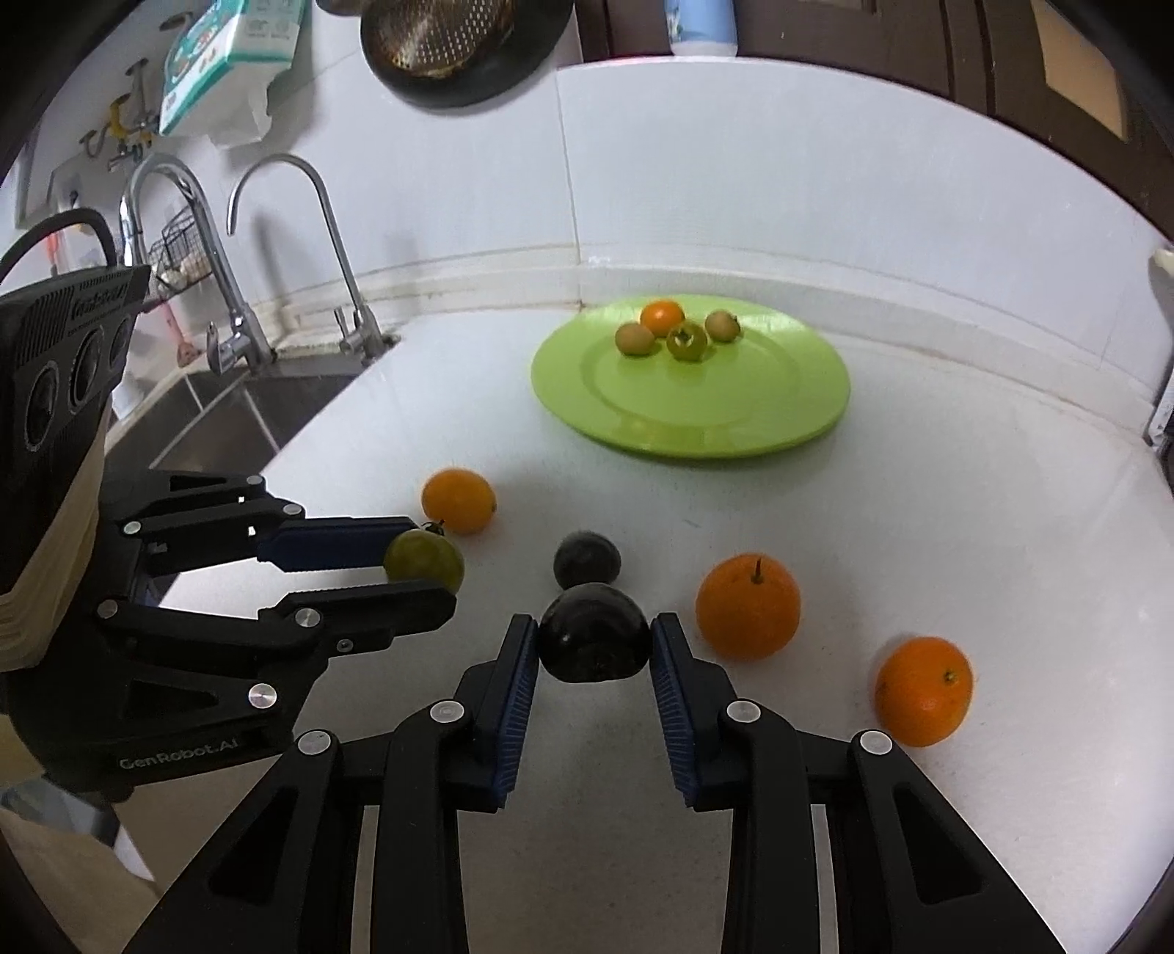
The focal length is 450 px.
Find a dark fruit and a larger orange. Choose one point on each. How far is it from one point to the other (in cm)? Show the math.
Dark fruit: at (593, 634), depth ~ 10.9 cm
Larger orange: at (748, 601), depth ~ 14.8 cm
Gap in the image plane ~ 5.4 cm
Depth gap = 14.8 - 10.9 = 3.9 cm
Straight-line distance = sqrt(gap in the image plane**2 + depth gap**2) = sqrt(5.4**2 + 3.9**2) = 6.7 cm
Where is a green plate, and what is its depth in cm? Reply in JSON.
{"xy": [764, 392], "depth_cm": 27.8}
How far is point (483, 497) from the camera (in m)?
0.215
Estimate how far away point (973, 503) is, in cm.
20.0
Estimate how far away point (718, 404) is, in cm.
27.4
